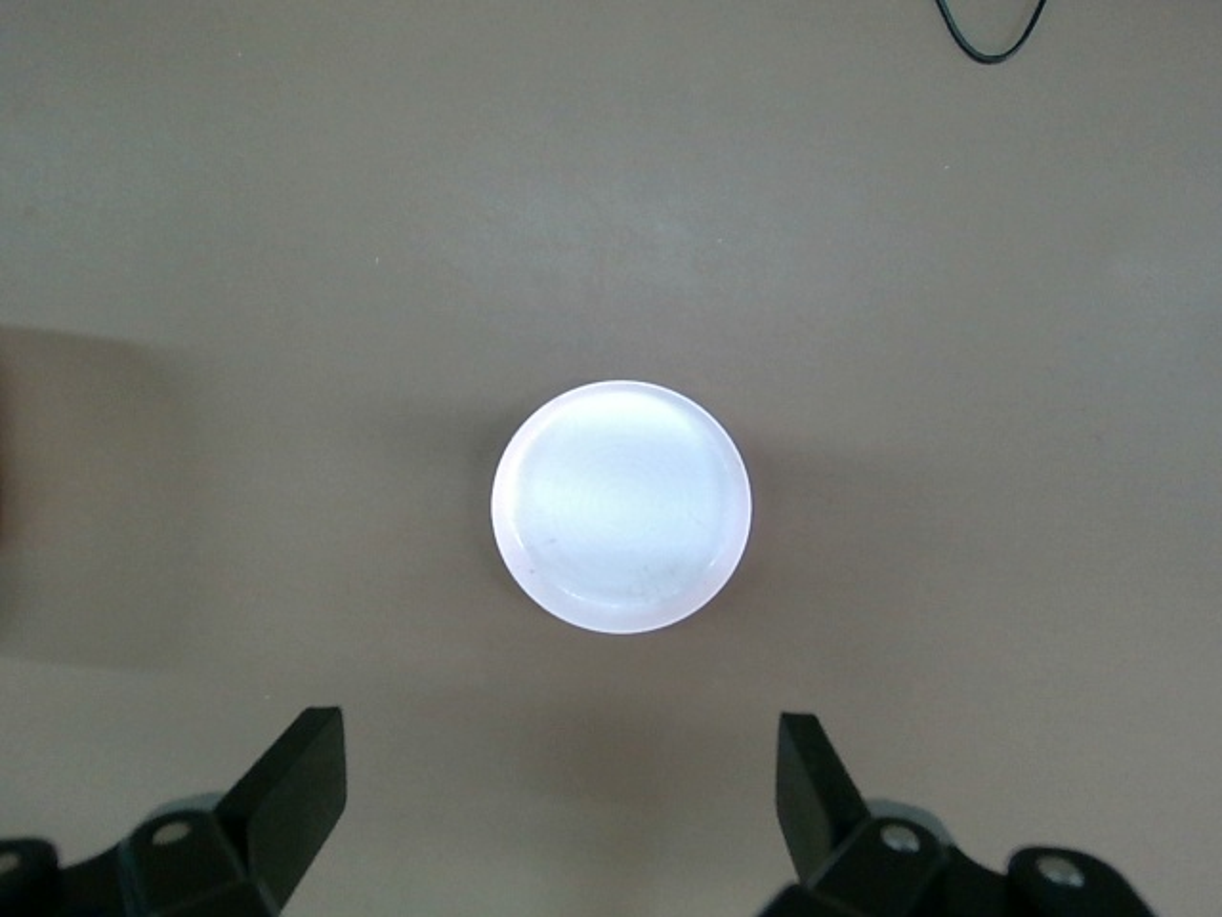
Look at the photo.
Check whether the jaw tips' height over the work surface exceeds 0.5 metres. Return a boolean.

False.

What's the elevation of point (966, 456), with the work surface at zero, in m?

~0.000 metres.

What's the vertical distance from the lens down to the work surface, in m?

~0.535 metres.

